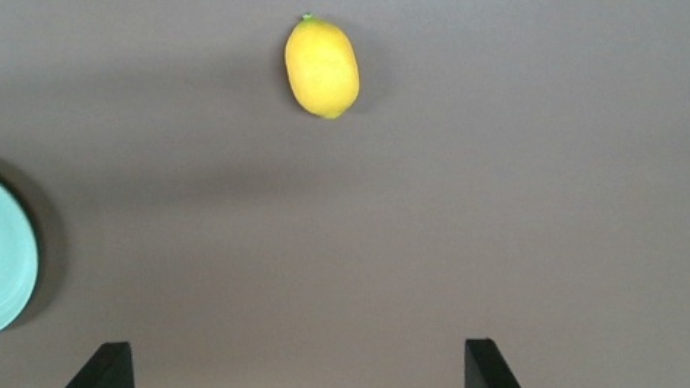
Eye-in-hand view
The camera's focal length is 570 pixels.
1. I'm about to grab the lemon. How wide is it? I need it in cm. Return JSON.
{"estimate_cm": 6.0}
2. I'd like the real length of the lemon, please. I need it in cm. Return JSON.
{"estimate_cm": 8.9}
